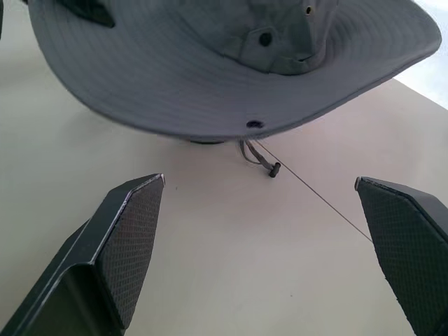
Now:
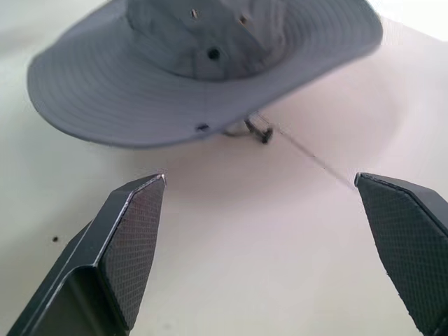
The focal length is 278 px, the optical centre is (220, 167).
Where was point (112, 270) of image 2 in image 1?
on the gripper
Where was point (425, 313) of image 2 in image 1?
on the gripper
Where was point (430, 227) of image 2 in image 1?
on the gripper
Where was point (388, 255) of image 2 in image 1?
on the gripper
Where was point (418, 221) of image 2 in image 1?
on the gripper
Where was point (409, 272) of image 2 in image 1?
on the gripper
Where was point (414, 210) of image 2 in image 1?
on the gripper
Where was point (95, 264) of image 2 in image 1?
on the gripper
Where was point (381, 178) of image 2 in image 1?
on the gripper
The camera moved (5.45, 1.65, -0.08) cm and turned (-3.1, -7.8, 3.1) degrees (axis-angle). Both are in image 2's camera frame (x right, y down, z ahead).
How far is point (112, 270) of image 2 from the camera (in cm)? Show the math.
In image 1: it moves with the camera, so can't triangulate
Depth ≈ 6.0 cm
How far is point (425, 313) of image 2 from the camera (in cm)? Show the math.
In image 1: it moves with the camera, so can't triangulate
Depth ≈ 6.6 cm
